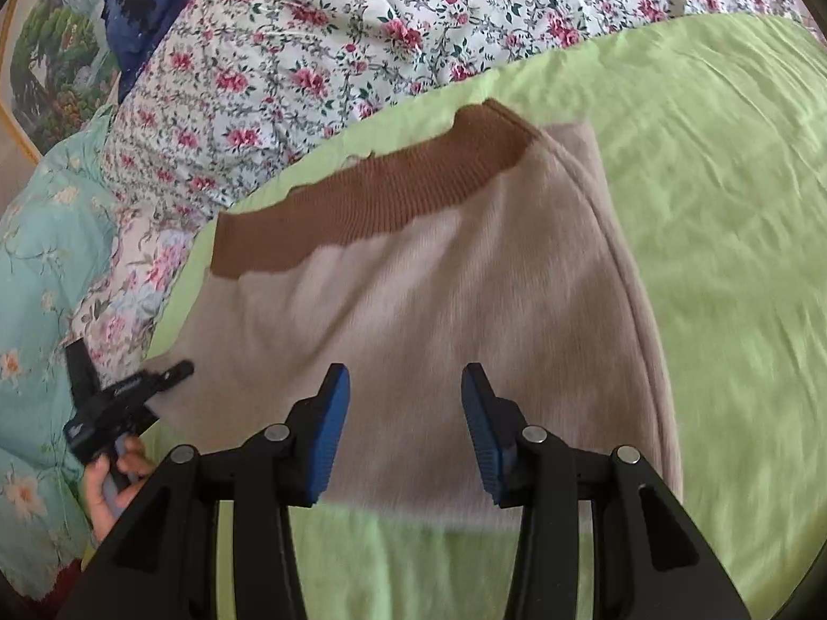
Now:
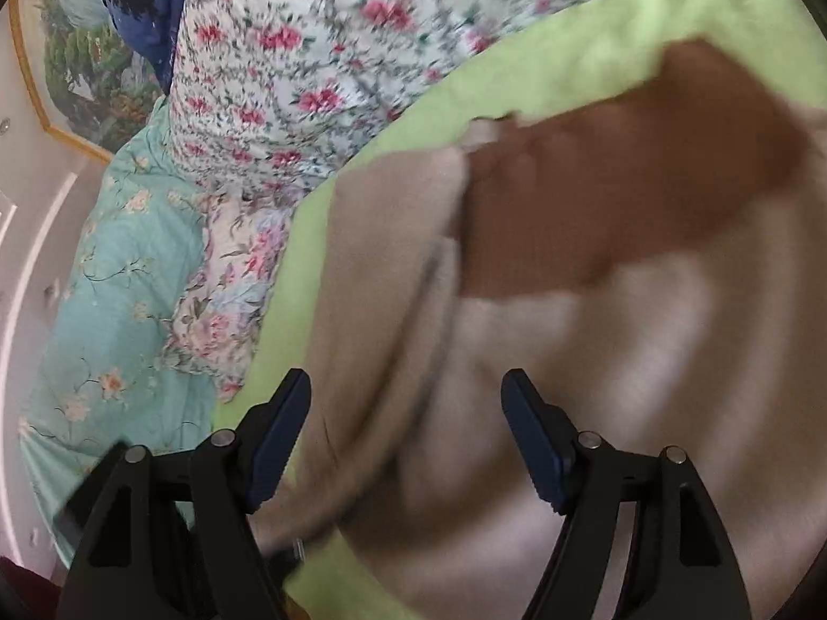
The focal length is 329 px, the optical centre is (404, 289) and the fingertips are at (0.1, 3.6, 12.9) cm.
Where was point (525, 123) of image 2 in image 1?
[378, 155]
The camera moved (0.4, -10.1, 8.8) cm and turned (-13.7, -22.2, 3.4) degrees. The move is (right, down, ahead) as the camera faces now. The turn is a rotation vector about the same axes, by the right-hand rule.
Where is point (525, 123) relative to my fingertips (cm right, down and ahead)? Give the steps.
In image 1: (378, 155)
Lens distortion: too large to triangulate
Depth by eye ≈ 16.7 cm
Right of the camera ≈ 7.1 cm
Down from the camera ≈ -9.8 cm
Offset = (right, down, depth) - fingertips = (7.1, -9.8, 16.7) - (0.1, 3.6, 12.9) = (7.0, -13.4, 3.8) cm
Between the fingers? no
